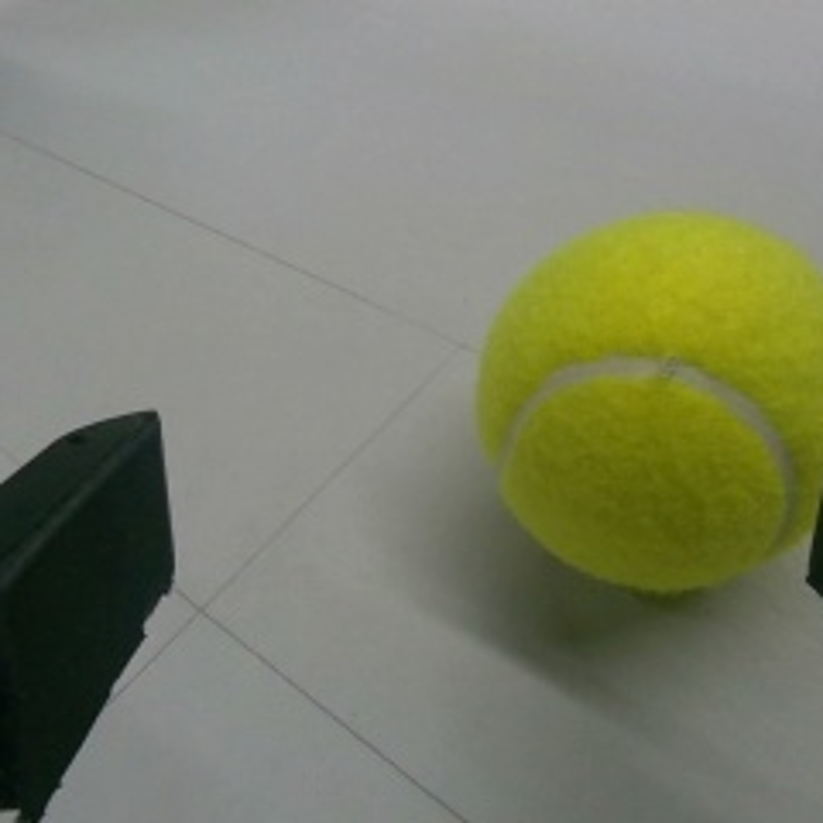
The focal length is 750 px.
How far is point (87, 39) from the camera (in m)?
0.347
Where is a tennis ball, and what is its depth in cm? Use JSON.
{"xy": [670, 378], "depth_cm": 11.0}
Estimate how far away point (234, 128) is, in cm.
28.2
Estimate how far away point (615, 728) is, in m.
0.132
